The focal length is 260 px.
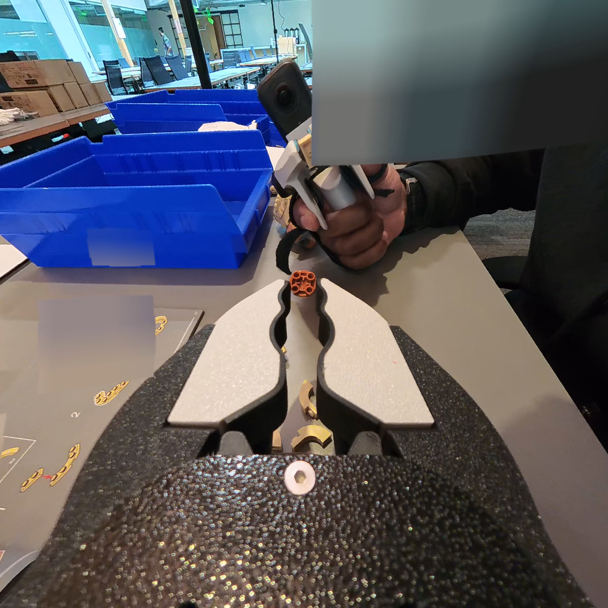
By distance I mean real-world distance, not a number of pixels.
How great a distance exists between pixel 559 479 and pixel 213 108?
2.232 ft

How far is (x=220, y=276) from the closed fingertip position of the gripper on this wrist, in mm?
186

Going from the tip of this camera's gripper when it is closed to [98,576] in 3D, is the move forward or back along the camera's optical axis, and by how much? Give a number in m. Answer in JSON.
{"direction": "back", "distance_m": 0.105}

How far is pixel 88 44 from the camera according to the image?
4502 mm

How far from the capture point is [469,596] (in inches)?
1.44

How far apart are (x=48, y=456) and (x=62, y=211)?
0.227 meters

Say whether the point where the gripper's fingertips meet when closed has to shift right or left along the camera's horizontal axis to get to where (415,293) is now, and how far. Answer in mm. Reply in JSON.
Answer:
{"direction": "right", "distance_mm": 117}

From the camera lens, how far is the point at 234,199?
44.0 centimetres

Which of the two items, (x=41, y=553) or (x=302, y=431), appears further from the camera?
(x=302, y=431)

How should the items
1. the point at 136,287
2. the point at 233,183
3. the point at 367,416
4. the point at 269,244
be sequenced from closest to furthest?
the point at 367,416, the point at 136,287, the point at 269,244, the point at 233,183

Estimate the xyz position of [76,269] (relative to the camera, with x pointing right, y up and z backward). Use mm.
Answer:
(-288, 44, -324)

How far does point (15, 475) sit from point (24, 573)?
75 mm

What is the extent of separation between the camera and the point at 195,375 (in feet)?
0.244

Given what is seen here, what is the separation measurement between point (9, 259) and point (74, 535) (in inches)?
18.61

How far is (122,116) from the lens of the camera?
0.556m

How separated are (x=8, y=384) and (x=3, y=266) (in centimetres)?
22.0

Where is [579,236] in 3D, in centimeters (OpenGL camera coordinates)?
(21.6, 5.3, -20.0)

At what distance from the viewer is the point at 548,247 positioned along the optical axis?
22.7 cm

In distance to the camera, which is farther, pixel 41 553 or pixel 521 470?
pixel 521 470

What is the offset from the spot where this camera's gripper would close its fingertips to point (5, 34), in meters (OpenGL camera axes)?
(-4.413, 3.972, -3.625)

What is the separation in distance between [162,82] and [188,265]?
4.978 m

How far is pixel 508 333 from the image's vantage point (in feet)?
0.738

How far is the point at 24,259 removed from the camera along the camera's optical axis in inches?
13.30

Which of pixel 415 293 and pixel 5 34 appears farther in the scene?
pixel 5 34

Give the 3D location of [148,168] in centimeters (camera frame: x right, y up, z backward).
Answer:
(-25.2, 22.0, -41.4)

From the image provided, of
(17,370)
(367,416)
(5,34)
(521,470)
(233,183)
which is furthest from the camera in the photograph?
(5,34)

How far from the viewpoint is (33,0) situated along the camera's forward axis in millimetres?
4024
